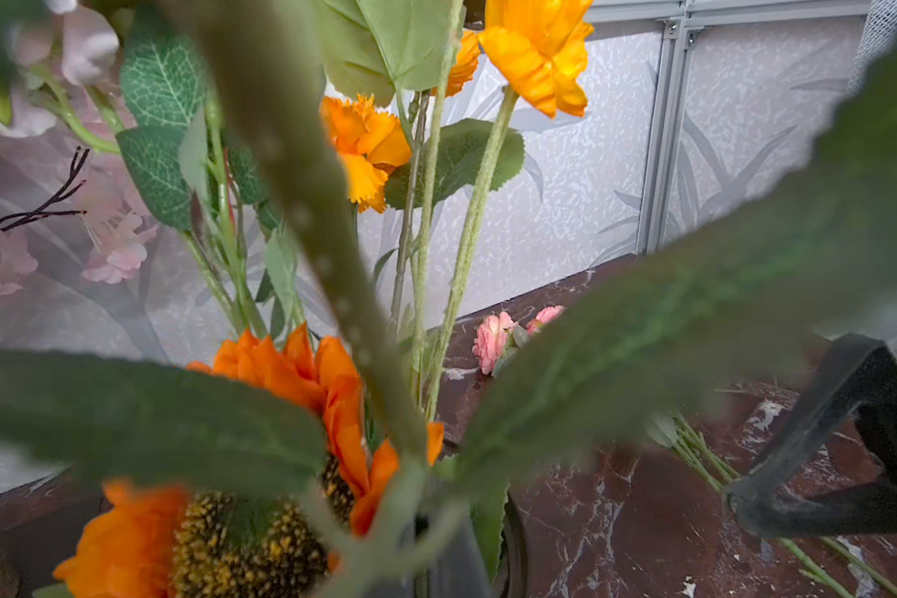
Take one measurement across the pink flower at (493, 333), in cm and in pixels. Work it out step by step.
Physical size ~ 6.5 cm
Opposite edges: (479, 362), (505, 312)
Apparent size = sqrt((505 - 479)**2 + (362 - 312)**2) = 56 px
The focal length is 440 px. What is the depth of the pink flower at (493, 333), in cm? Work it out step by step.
Distance = focal length * physical size / apparent size = 440 * 6.5 / 56 = 51.1 cm
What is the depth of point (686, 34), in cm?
67.9
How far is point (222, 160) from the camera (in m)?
0.148
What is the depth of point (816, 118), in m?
0.582
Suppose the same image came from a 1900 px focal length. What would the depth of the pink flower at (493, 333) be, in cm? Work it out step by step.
Distance = focal length * physical size / apparent size = 1900 * 6.5 / 56 = 220.5 cm
